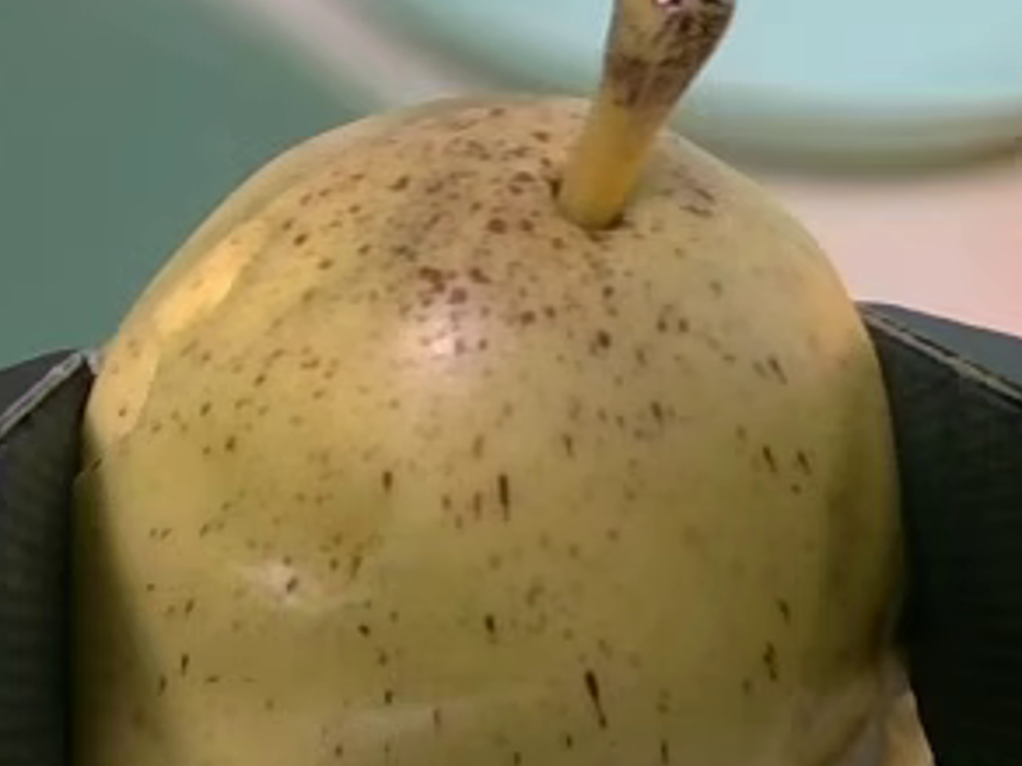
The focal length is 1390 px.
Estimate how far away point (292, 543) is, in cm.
7.8
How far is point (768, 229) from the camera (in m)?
0.090
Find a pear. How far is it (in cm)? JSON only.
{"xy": [502, 743], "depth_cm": 7.5}
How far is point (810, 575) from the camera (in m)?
0.081
